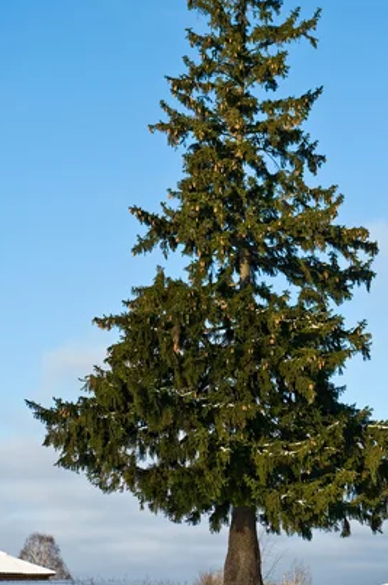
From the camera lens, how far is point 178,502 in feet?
70.8

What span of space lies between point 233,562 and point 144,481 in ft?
10.00

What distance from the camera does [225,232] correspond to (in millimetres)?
23217

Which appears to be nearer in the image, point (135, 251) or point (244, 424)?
point (244, 424)

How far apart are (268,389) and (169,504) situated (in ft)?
11.9

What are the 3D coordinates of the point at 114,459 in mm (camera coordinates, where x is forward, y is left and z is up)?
(21895, 1899, -3975)

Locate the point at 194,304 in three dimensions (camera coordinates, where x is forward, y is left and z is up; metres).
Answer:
(22.44, 0.00, -0.28)

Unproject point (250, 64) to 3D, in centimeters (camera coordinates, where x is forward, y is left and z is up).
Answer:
(2614, -163, 655)

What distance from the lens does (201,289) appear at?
23.0 m

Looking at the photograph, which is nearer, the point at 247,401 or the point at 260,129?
the point at 247,401

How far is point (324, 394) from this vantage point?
2310 centimetres

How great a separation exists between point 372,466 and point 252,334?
4.30m

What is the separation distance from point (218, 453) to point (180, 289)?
4.25 meters

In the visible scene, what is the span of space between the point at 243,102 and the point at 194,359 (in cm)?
775

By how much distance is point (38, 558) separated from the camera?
67108mm

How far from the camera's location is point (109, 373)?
21855 millimetres

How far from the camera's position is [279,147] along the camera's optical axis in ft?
84.3

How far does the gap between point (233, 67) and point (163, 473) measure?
38.7 ft

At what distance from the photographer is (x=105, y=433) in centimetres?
2174

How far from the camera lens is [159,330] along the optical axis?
22.1 meters
